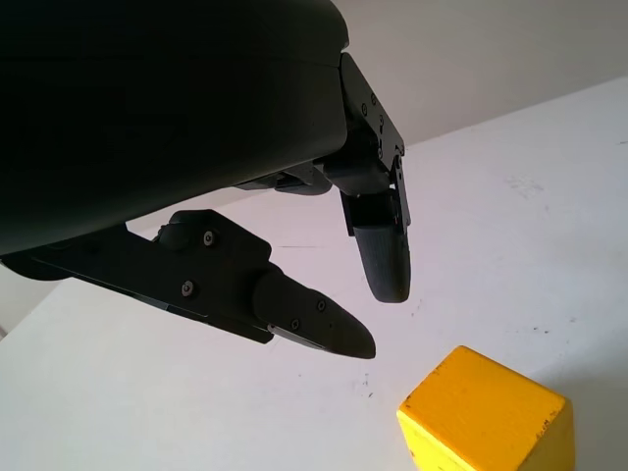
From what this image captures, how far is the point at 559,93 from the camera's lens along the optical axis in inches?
16.91

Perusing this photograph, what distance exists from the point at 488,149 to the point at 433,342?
238 millimetres

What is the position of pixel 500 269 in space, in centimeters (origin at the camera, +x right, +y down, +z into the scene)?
(13.8, 2.8, 28.2)

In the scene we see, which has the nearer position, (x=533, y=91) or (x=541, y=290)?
(x=541, y=290)

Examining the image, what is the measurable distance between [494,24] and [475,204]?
0.213 m

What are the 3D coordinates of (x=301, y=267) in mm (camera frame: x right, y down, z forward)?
(-12, 35, 378)

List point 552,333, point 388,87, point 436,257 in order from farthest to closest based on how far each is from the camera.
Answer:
point 388,87 → point 436,257 → point 552,333

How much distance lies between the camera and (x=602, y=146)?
0.344 m

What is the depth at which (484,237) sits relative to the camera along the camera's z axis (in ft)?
1.022

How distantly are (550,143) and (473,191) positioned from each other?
9.4 cm

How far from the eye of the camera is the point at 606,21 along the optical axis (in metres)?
0.396

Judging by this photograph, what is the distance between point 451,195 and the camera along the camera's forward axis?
37.1 cm

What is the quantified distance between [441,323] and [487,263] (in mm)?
64

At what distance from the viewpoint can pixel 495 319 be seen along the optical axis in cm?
25.4

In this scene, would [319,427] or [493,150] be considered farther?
[493,150]

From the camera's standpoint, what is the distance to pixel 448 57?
42.6 cm

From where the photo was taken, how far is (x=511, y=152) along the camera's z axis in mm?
379
